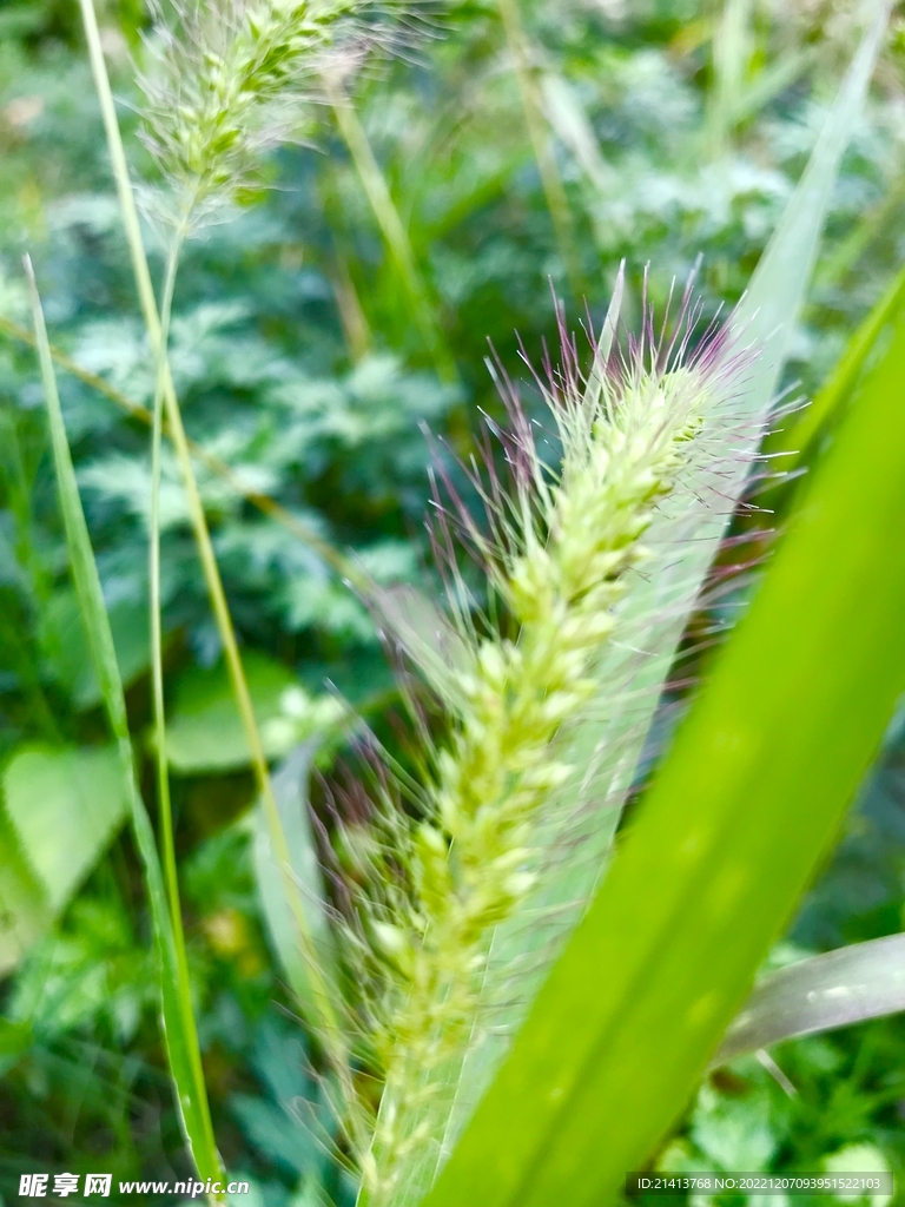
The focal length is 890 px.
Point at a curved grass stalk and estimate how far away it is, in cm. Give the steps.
Location: (141, 825)
Edge pixels: (33, 275), (213, 1195)
Apparent size = sqrt((213 - 33)**2 + (1195 - 275)**2) = 937 px
Physical size ~ 11.0 cm
Depth = focal length * physical size / apparent size = 890 * 11.0 / 937 = 10.4 cm
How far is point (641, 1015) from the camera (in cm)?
7.6
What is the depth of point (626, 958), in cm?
7.3
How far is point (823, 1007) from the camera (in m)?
0.117
